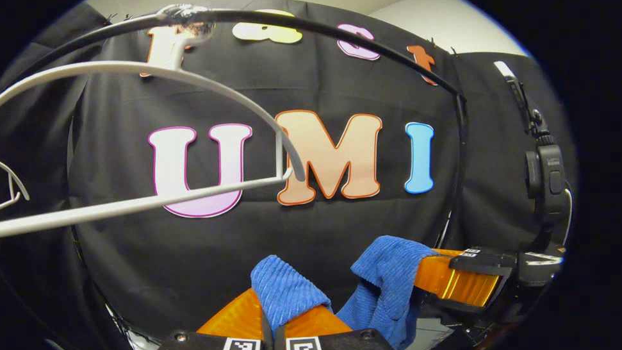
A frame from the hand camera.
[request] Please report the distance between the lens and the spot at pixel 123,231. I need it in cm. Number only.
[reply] 40
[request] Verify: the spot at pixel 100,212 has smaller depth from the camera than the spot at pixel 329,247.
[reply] Yep
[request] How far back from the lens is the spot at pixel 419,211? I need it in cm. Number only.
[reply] 67
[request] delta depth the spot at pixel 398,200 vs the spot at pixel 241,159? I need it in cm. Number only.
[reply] 12
